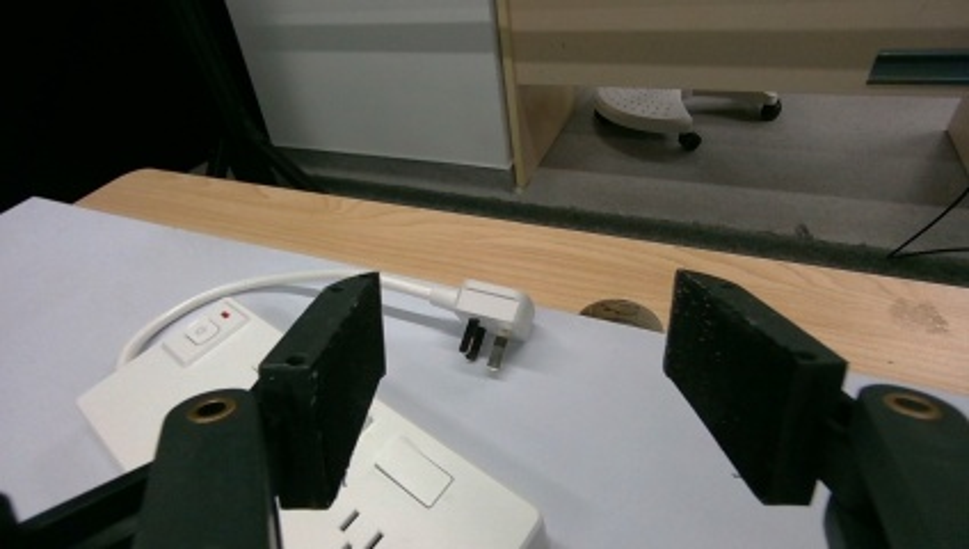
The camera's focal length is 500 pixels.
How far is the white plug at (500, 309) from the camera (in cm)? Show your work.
True span: about 3.6 cm
Edges: (463, 332), (524, 295)
Span in the image = sqrt((524 - 463)^2 + (332 - 295)^2) = 71 px
Depth = focal length * true span / span in the image = 500 * 3.6 / 71 = 25.4 cm
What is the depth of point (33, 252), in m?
0.398
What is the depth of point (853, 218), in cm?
128.7
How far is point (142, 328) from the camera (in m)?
0.298
